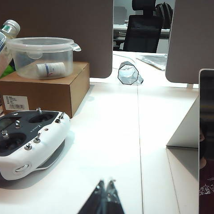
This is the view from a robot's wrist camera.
Query: Relative to the TCP, is the brown cardboard box @ (47, 91) off to the right?
[a] Yes
[b] No
Result: b
Query: How far ahead of your fingertips is the plastic tub @ (42, 55), counting only the way the gripper faces?
[a] 14.8 in
[b] 8.1 in
Result: a
Query: Along the tool's pointing axis, how far past the tip is the brown cardboard box @ (47, 91)?
[a] 6.8 in
[b] 13.6 in
Result: b
Query: how far is the white remote controller @ (18, 142) away from the gripper tips
[a] 40.5 in
[b] 15.8 in
[c] 25.3 in
[d] 9.9 in
Result: d
Query: Give me the side offset to the plastic tub @ (42, 55), measured from the fingertips.
[a] left 7.7 in
[b] right 7.7 in
Result: a
